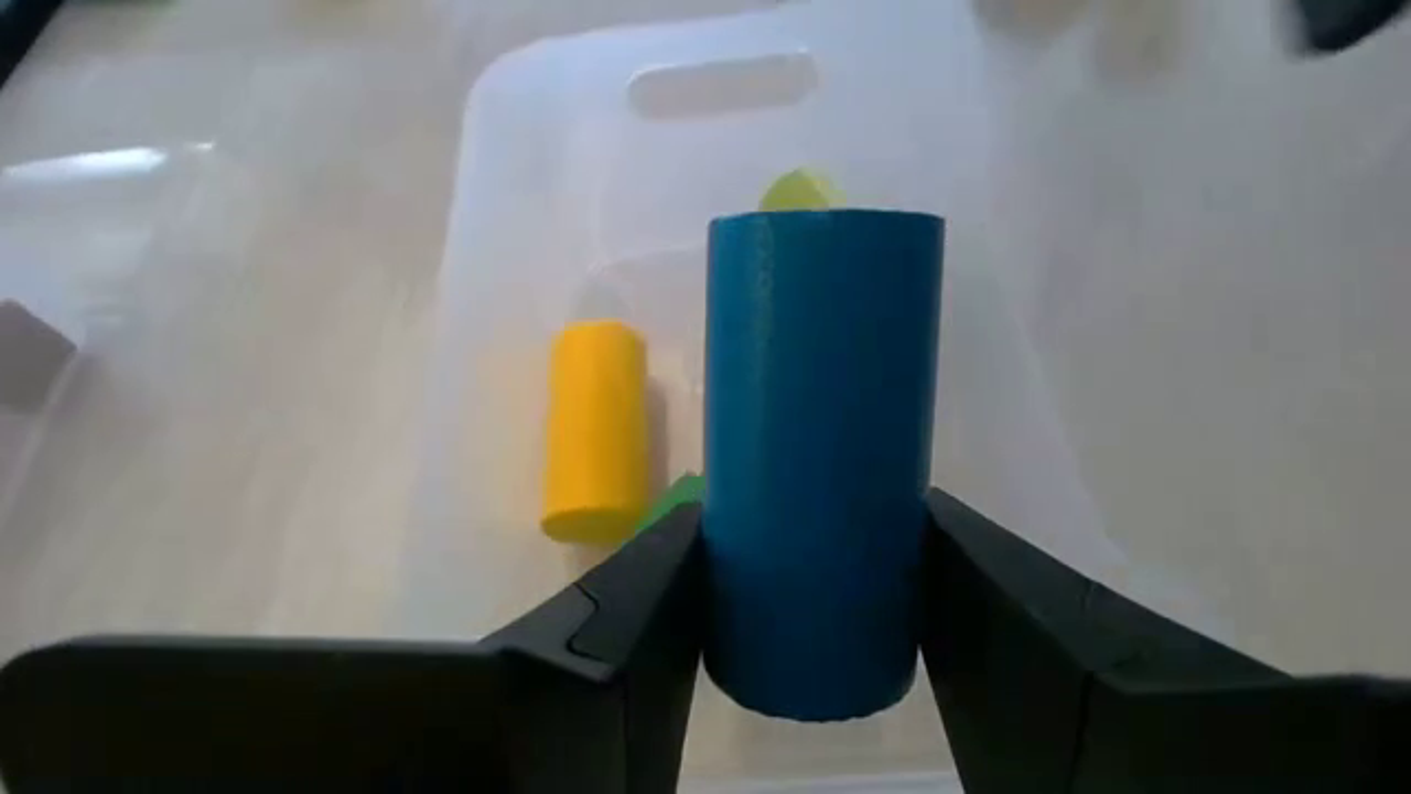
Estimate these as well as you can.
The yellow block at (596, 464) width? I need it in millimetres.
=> 28 mm
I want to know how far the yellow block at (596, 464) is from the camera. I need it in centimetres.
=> 19.1 cm
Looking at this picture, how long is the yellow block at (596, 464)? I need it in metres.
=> 0.065 m
